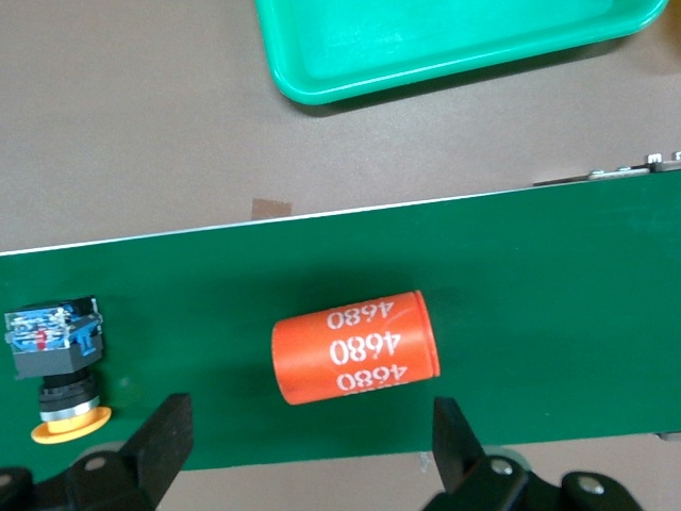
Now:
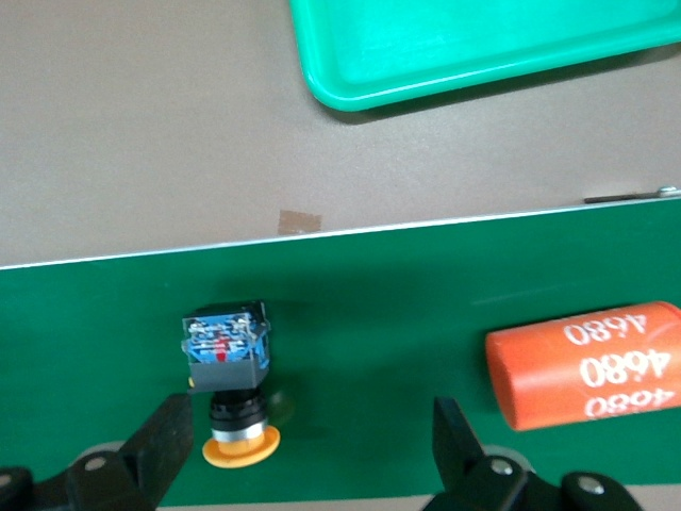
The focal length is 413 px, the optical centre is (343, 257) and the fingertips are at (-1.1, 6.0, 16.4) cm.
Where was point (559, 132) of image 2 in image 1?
[509, 122]
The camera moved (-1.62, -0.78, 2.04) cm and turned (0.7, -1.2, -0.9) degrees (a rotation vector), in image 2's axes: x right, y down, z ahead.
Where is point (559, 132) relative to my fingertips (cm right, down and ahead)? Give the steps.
In image 1: (509, 122)
Lens distortion: small
With the camera's turn undone = (509, 122) rotated by (-0.7, 1.2, 0.9) degrees = (521, 129)
Parallax in x = 521 - 559 = -38 px
Pixels from centre = 521 - 343 = 178 px
Depth = (focal length * move right - pixels from centre * move ahead) / parallax = (413 * (-1.62) - 178 * 2.04) / (-38) = (-669.06 - 363.12) / (-38) = -1032.18 / (-38) = 27.2 cm
Right of the camera ~ 14.4 cm
Down from the camera ~ -8.3 cm
From the fingertips = (right, down, depth) - fingertips = (14.4, -8.3, 27.2) - (-1.1, 6.0, 16.4) = (15.5, -14.3, 10.8) cm
Between the fingers? no
